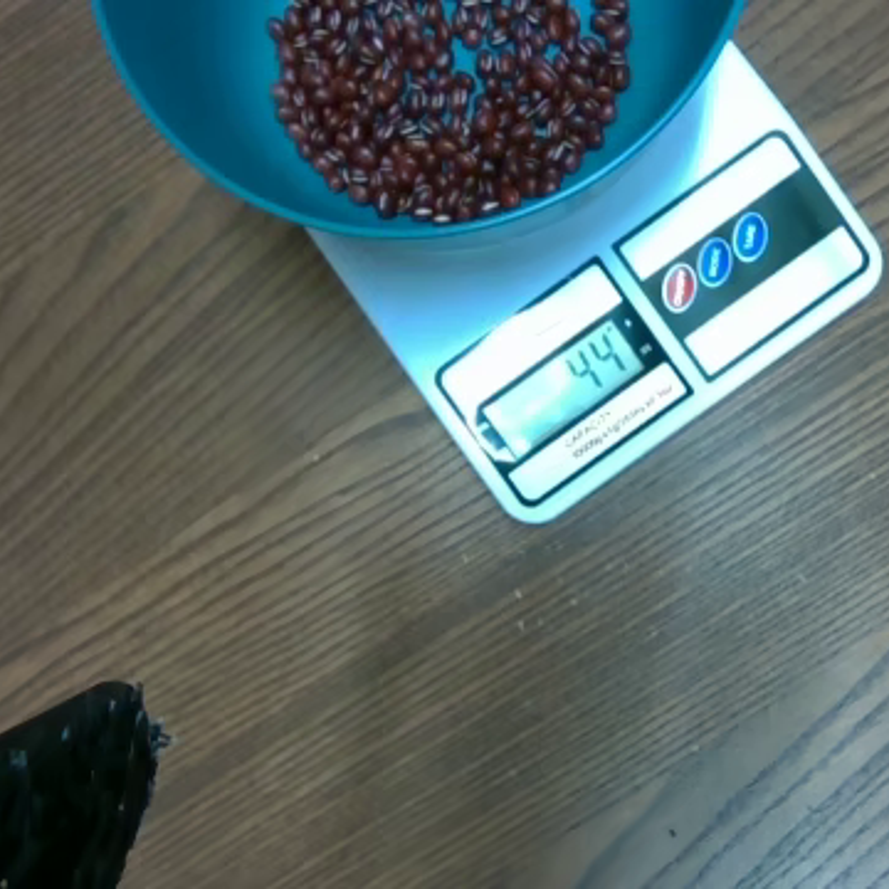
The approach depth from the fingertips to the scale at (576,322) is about 185mm.
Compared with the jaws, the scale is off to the right.
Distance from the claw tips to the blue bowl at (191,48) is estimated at 219mm.
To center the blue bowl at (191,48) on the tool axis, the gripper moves 99mm to the left and 74mm up.
